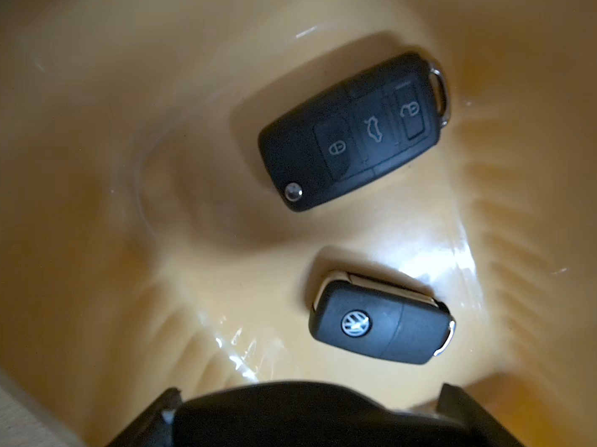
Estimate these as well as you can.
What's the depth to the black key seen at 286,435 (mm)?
63 mm
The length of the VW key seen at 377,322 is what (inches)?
2.6 in
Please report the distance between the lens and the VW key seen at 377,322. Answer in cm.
12.7 cm
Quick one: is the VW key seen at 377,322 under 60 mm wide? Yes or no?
Yes
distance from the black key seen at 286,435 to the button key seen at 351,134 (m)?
0.085 m
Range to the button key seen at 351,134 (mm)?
98 mm
